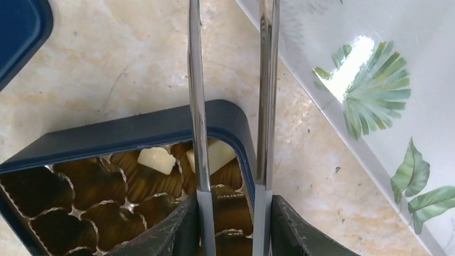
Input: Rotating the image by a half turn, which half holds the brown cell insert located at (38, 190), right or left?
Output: Right.
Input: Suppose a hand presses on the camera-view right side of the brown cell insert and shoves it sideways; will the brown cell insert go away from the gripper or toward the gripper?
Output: Away from the gripper.
